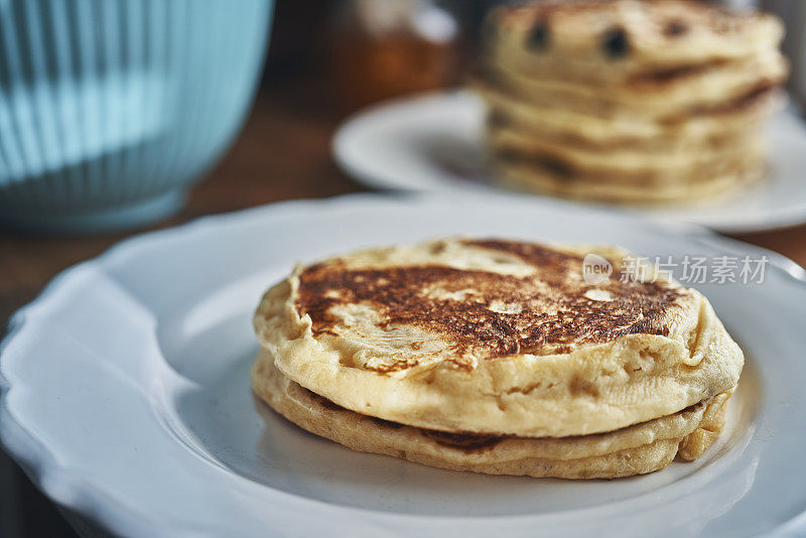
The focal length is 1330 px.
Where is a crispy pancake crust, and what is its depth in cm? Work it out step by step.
Position in the image: (496, 341)
Opposite edges: (258, 320), (742, 357)
Size in pixels = √((742 - 258)² + (357 - 320)²) = 485 px
True size ≈ 11.3 cm
Distance from the camera = focal length × true size / size in pixels = 1330 × 11.3 / 485 = 31.0 cm
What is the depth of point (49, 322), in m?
0.332
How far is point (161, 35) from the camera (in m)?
0.415
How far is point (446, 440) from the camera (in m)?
0.300
